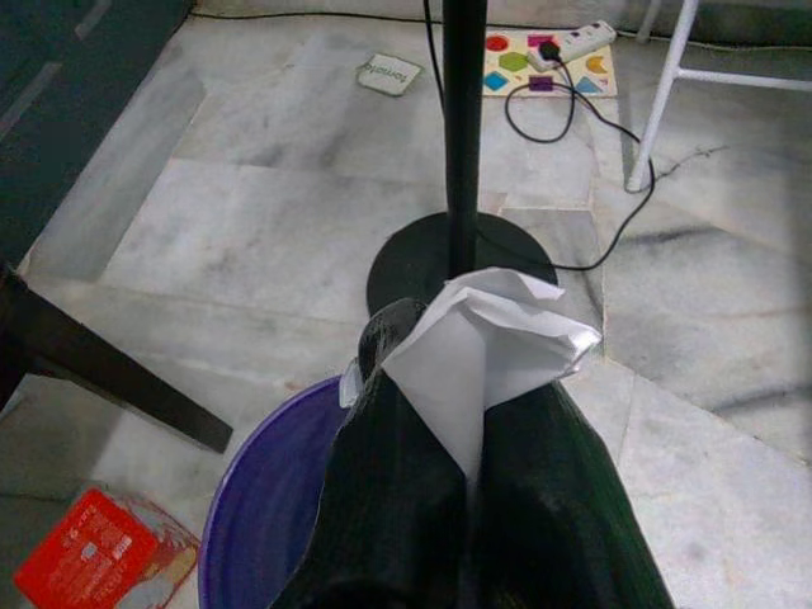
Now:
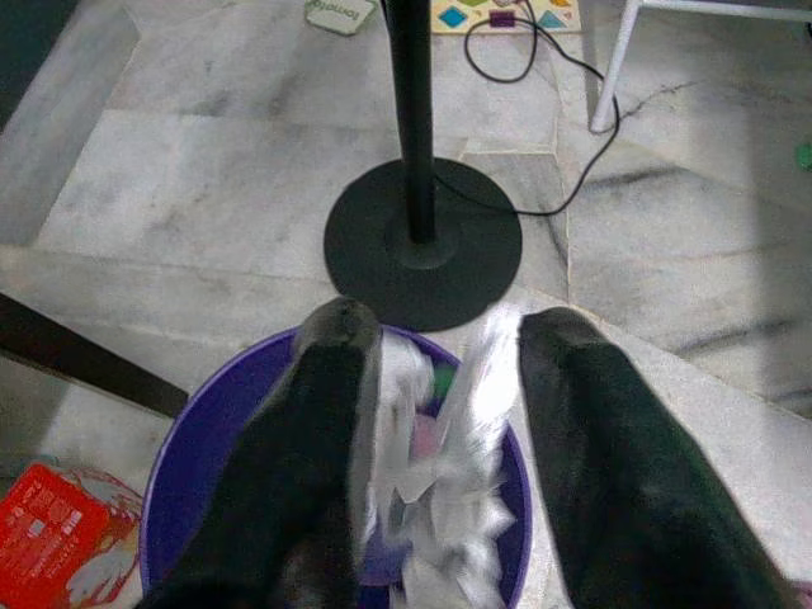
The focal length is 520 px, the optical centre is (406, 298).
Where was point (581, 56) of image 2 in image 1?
[617, 119]
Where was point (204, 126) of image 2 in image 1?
[260, 175]
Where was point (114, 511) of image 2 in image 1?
[161, 539]
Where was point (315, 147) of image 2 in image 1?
[361, 198]
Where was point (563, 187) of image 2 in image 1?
[599, 243]
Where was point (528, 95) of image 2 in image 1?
[565, 155]
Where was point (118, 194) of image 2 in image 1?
[178, 236]
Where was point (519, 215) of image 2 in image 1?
[556, 268]
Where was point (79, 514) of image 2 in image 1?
[129, 540]
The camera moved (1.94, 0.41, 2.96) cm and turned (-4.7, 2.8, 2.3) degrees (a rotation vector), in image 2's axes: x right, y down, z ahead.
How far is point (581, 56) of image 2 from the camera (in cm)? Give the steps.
In image 1: (617, 119)
Lens distortion: small
Corrected for the turn = (617, 119) rotated by (4.7, -2.8, -2.3) degrees = (586, 66)
Parallax in y = 66 - 56 = 10 px
Pixels from centre = 66 - 298 = -232 px
Depth = (focal length * move down - pixels from centre * move ahead) / parallax = (520 * 0.41 - (-232) * 2.96) / 10 = (213.2 - (-686.72)) / 10 = 899.92 / 10 = 90.0 cm
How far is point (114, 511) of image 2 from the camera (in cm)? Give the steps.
In image 1: (161, 539)
Lens distortion: small
Corrected for the turn = (161, 539) rotated by (4.7, -2.8, -2.3) degrees = (147, 504)
Parallax in x = 147 - 114 = 33 px
Pixels from centre = 147 - 406 = -259 px
Depth = (focal length * move right - pixels from centre * move ahead) / parallax = (520 * 1.94 - (-259) * 2.96) / 33 = (1008.8 - (-766.64)) / 33 = 1775.44 / 33 = 53.8 cm
